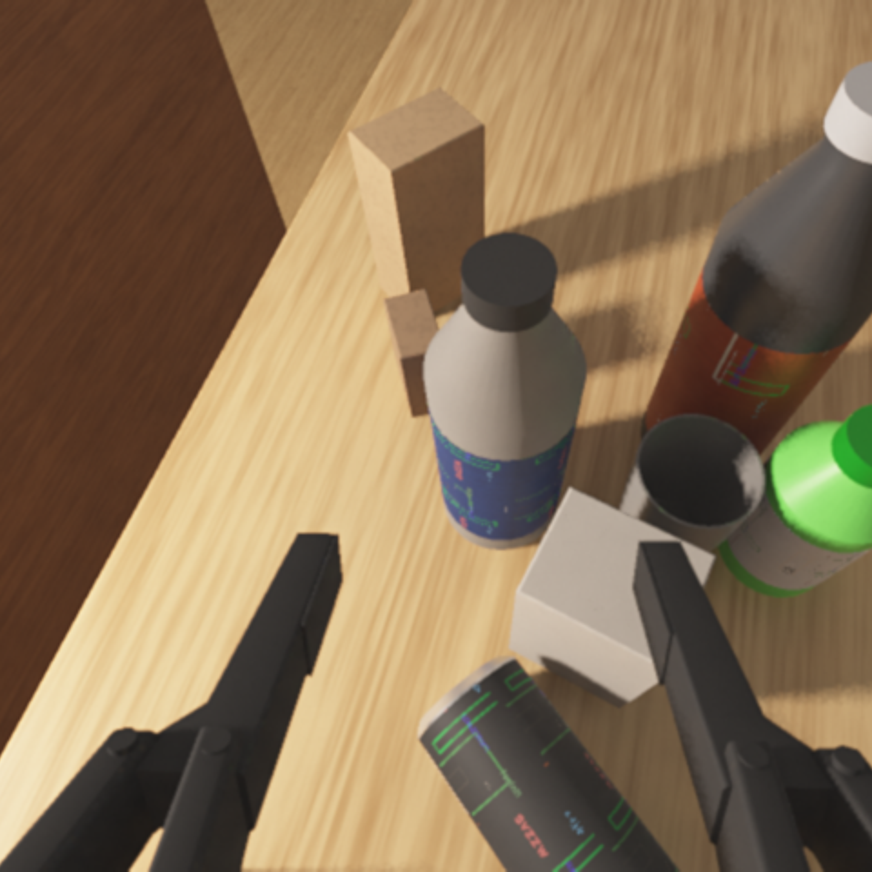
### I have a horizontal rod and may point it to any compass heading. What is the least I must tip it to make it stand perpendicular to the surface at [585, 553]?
90°

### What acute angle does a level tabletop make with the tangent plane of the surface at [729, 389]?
90°

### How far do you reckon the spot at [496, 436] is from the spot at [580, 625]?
7.1 cm

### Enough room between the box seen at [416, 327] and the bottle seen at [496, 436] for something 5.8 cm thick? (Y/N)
N

